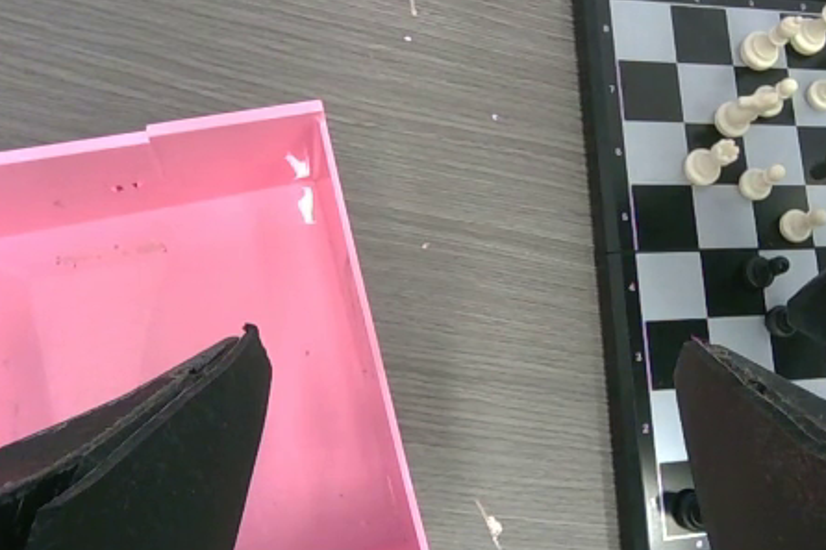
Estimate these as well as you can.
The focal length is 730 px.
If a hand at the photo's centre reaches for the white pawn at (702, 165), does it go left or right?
right
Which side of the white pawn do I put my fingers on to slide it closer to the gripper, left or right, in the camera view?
right
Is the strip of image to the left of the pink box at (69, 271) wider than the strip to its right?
no
